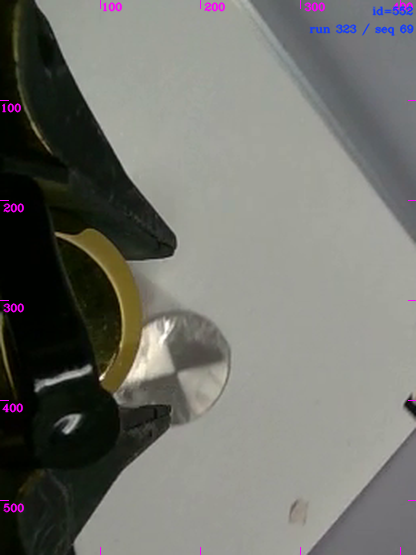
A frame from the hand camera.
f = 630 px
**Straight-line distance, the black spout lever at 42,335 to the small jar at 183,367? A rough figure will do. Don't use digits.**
Eleven inches

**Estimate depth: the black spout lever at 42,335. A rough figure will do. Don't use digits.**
Three inches

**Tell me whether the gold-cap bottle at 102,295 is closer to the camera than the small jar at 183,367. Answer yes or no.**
Yes

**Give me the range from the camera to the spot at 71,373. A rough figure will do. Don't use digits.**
Three inches

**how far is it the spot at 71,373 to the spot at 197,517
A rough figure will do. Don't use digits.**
Twenty-one inches

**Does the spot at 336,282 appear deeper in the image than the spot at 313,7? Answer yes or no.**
Yes

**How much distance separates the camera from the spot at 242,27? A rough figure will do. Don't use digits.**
Nineteen inches

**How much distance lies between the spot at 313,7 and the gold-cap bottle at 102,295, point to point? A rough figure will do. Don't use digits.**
Sixteen inches

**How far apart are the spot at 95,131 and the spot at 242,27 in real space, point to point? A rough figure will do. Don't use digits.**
Sixteen inches

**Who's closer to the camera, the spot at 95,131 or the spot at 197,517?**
The spot at 95,131

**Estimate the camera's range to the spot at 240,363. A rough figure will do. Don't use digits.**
Twenty-two inches

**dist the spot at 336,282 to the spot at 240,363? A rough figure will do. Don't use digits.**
Four inches

